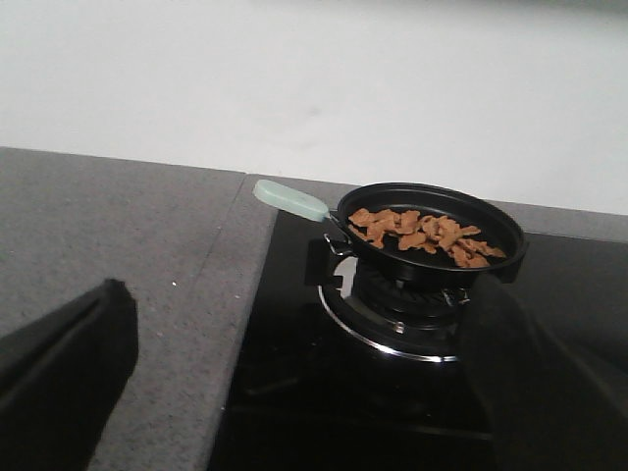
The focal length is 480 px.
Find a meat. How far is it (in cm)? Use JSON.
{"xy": [430, 233], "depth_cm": 44.1}
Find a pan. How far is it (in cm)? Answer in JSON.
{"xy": [426, 270], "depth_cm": 36.1}
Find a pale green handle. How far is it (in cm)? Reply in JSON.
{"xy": [280, 196], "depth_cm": 38.6}
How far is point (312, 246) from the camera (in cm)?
42.5
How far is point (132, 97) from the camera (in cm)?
66.5
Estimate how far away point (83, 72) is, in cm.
65.0
